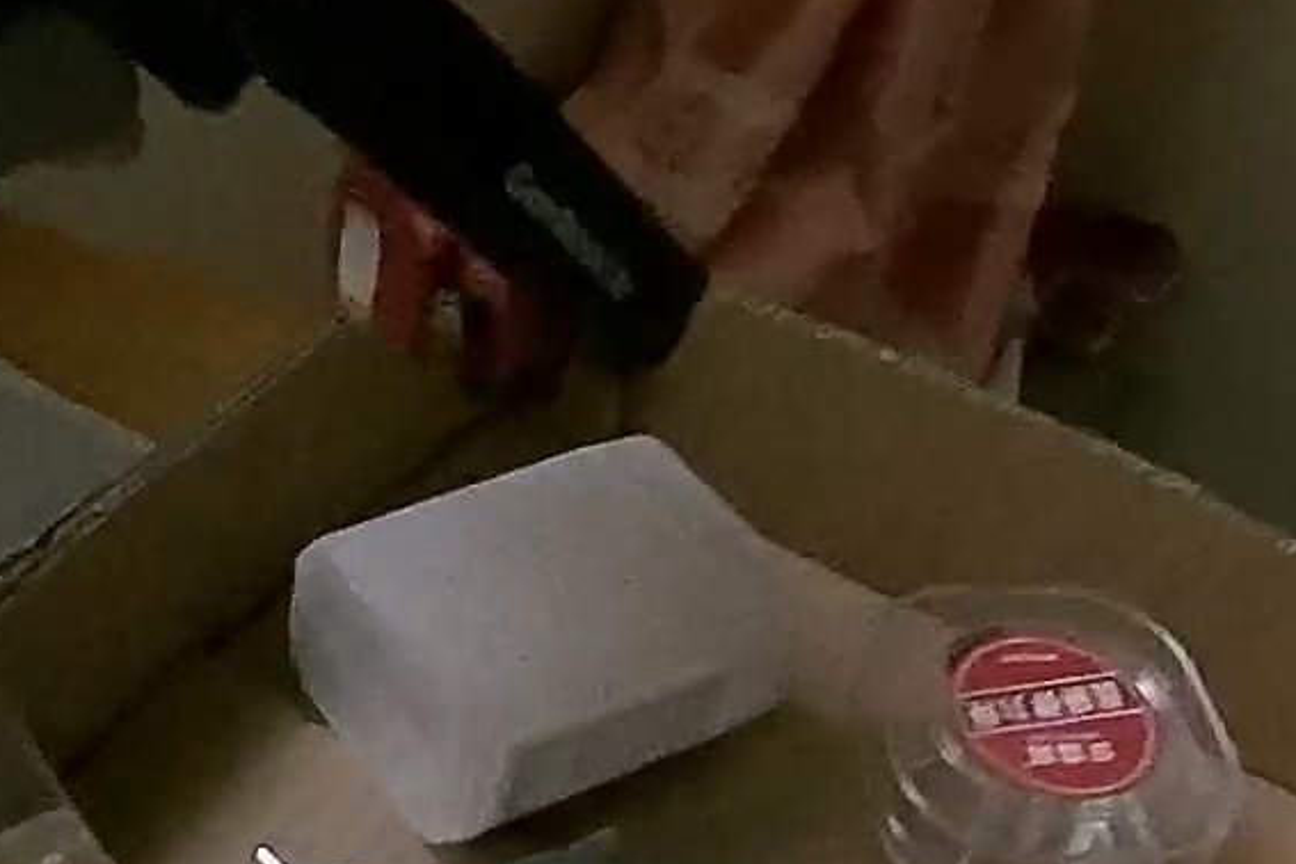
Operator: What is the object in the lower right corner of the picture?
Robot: It is a clear plastic container or lid with a round printed label on it.
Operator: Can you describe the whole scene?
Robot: A dimly lit view looks into an open cardboard box holding a pale, rounded-edged block and a clear plastic item with a round label. A dark gripper part reaches in from the top left. Behind the box hangs some reddish, patterned fabric.
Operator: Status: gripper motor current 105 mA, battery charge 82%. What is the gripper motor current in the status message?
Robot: The gripper motor current is 105 mA.
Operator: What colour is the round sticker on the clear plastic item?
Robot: Red with white markings
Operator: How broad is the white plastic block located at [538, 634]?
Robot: ~3.6 in
